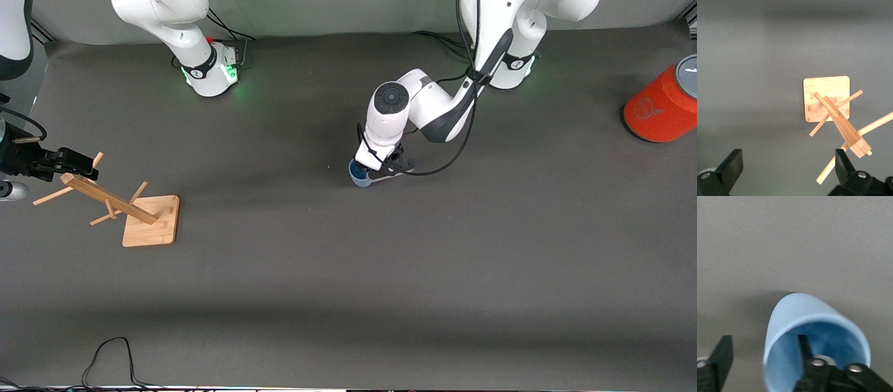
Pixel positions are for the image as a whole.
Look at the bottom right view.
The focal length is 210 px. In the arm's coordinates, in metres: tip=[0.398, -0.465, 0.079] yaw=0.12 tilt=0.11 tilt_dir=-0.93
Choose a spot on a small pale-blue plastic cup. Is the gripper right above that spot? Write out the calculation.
Small pale-blue plastic cup: at (811, 330)
Spot straight below the gripper: (765, 354)
Offset right in the picture: about 0.050 m
Offset up in the picture: about -0.010 m (measured in the arm's xy plane; from this camera angle, the point appears above the landing spot)
Picture right, in the arm's axes = (cos(yaw), sin(yaw)) = (cos(0.12), sin(0.12)) = (0.993, 0.120)
Picture up, in the arm's axes = (-sin(yaw), cos(yaw)) = (-0.120, 0.993)
Move = offset right * picture right + offset up * picture up = 0.050 * (0.993, 0.120) + (-0.010) * (-0.120, 0.993) = (0.051, -0.004) m
New position = tip + move = (0.398, -0.465) + (0.051, -0.004) = (0.449, -0.469) m
Length of the move = sqrt(0.051^2 + (-0.004)^2) = 0.051 m
Lined up (within 0.02 m)? 0.051 >= 0.02, so no
